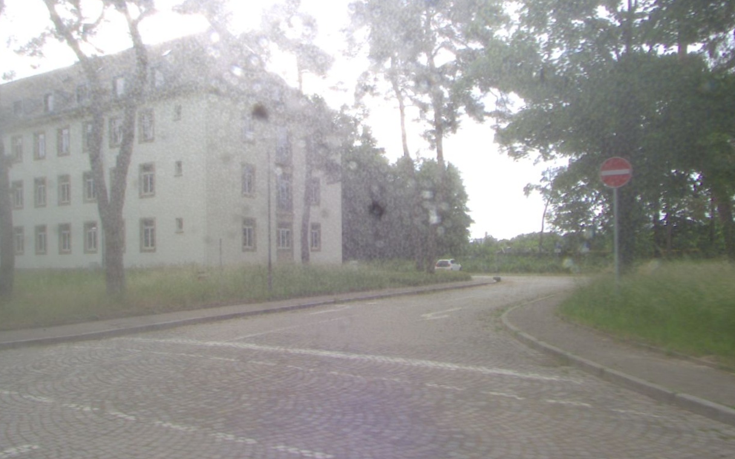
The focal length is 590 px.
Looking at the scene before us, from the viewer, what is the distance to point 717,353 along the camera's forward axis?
818cm

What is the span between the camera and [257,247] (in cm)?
4075

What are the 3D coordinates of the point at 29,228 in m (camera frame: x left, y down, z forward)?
(26.61, -0.07, 45.09)

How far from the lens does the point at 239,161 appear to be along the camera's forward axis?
3928 cm

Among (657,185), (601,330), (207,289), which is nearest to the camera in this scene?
(601,330)

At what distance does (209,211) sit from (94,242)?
1125cm

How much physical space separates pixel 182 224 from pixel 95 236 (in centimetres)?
831

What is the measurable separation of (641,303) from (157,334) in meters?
9.49

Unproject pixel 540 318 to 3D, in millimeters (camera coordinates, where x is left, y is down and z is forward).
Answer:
(-4174, 2093, 14663)

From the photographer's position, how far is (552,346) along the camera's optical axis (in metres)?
10.1

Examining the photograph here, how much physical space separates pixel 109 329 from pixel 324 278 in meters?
13.0

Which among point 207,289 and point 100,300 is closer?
point 100,300

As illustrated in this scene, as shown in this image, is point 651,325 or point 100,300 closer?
point 651,325

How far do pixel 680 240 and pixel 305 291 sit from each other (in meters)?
71.9

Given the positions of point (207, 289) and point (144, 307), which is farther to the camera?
point (207, 289)

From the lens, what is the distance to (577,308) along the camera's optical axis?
43.9 ft

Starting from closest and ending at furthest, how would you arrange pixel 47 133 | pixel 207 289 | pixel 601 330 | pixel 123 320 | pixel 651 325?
1. pixel 651 325
2. pixel 601 330
3. pixel 123 320
4. pixel 207 289
5. pixel 47 133

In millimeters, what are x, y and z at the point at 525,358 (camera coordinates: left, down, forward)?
(-2512, 2001, 9608)

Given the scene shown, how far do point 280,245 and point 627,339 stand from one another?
34.8 m

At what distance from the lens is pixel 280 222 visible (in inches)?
1713

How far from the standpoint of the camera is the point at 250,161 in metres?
40.4

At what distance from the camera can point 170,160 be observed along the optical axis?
3810cm

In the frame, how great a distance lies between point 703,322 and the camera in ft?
29.9
